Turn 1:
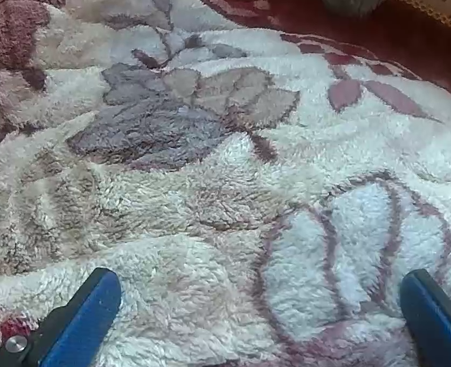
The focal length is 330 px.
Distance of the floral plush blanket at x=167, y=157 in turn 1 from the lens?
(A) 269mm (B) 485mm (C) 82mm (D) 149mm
(D)
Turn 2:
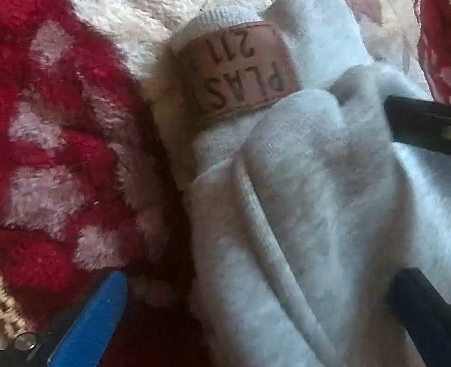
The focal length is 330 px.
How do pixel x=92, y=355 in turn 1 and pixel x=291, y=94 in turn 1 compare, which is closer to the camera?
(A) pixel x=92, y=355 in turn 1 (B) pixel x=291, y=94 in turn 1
(A)
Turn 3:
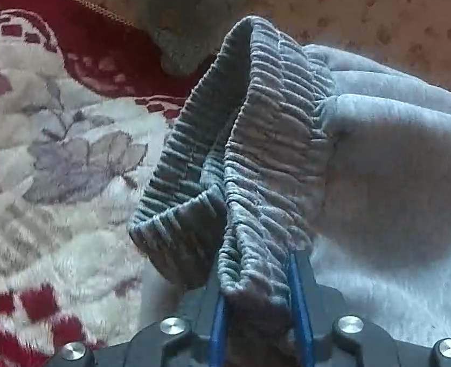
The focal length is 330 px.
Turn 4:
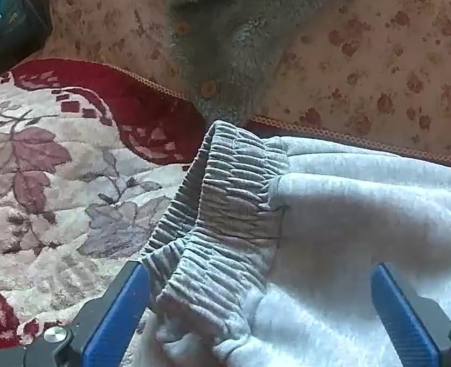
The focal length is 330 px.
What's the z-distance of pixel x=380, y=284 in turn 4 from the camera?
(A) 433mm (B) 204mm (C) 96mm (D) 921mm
(C)
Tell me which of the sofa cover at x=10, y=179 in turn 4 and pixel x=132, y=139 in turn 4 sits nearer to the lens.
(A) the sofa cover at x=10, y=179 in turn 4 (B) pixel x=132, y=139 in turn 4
(A)
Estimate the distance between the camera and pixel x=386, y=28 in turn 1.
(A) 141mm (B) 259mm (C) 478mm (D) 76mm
(B)
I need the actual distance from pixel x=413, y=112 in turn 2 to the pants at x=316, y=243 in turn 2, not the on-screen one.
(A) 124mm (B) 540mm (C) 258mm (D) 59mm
(D)
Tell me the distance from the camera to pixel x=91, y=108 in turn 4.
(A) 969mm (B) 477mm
(B)
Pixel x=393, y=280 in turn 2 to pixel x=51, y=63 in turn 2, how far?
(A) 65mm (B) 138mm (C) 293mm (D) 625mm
(B)
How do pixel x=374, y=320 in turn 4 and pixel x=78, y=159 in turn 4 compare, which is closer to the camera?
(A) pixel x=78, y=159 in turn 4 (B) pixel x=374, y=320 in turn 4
(B)
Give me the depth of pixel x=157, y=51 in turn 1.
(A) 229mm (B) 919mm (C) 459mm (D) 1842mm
(A)
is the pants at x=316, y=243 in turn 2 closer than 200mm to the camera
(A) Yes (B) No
(A)
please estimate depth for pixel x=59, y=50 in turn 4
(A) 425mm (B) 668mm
(B)
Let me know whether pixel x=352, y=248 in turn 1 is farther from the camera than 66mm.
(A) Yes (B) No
(A)
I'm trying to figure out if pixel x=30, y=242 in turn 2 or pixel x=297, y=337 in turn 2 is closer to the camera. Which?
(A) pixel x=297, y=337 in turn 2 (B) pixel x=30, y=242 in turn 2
(A)
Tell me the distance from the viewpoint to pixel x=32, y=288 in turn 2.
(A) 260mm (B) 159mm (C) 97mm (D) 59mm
(C)
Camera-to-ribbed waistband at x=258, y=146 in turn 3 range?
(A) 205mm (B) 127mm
(B)
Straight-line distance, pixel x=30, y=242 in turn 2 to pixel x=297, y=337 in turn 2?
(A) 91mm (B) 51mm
(A)
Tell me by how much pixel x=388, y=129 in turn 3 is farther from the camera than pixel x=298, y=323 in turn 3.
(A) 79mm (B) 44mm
(B)
